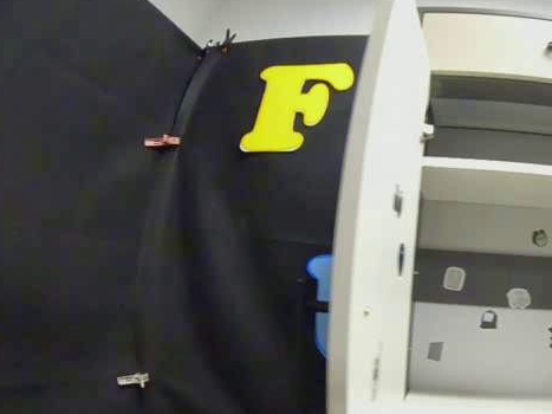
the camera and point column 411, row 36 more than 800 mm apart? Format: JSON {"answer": false}
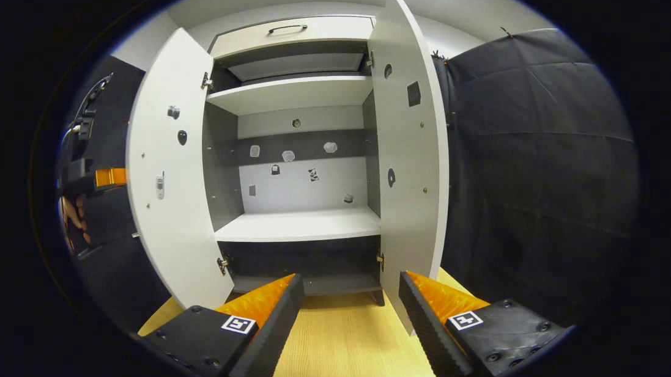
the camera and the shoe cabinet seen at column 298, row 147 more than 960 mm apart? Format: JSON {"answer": false}
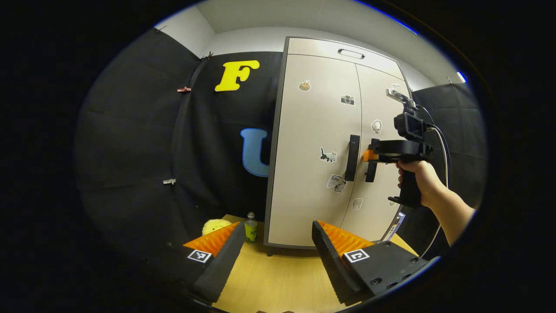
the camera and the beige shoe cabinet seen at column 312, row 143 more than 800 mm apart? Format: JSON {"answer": false}
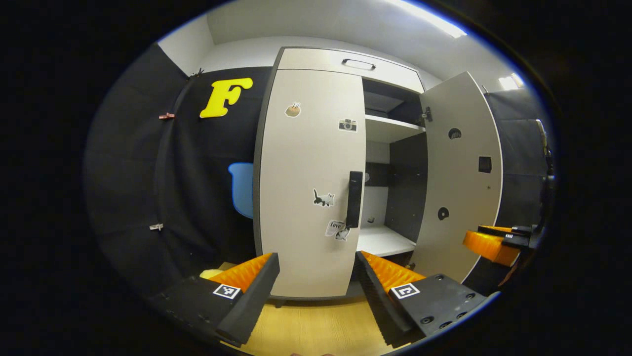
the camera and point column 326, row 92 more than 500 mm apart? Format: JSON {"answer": false}
